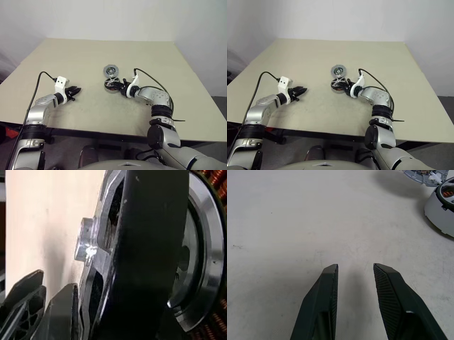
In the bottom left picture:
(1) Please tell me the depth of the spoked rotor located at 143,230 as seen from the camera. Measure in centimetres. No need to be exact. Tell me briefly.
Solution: Depth: 6 centimetres.
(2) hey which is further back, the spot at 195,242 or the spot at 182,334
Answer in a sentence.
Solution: I'd go with the spot at 195,242.
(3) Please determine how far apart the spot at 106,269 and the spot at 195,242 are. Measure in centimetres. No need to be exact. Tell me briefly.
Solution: Estimated: 4 centimetres.
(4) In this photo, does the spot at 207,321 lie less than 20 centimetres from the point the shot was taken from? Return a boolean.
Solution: True
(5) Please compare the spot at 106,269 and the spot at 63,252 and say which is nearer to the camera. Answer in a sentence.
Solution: The spot at 106,269 is closer.
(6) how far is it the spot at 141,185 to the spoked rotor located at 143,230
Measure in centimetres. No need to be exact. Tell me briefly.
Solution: Roughly 1 centimetre in a straight line.
